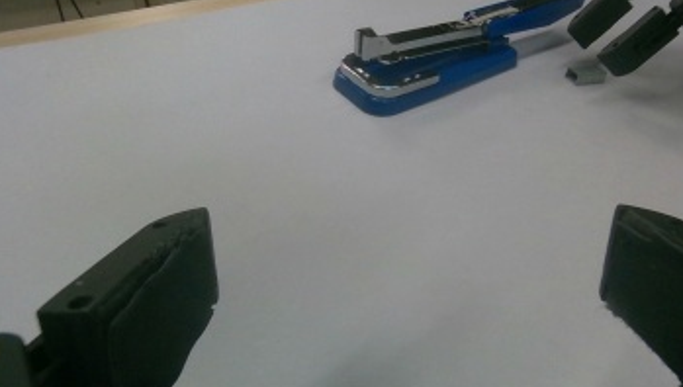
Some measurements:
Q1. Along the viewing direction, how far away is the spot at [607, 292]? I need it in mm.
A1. 88

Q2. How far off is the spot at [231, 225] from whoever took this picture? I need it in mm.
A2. 189

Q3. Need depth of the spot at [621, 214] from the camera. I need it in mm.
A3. 84

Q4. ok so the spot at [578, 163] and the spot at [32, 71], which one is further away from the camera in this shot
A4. spot at [32, 71]

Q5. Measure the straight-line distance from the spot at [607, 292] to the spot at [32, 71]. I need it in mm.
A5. 347

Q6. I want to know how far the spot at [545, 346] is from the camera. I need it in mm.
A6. 146

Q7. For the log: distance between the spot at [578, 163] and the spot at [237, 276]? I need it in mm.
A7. 184

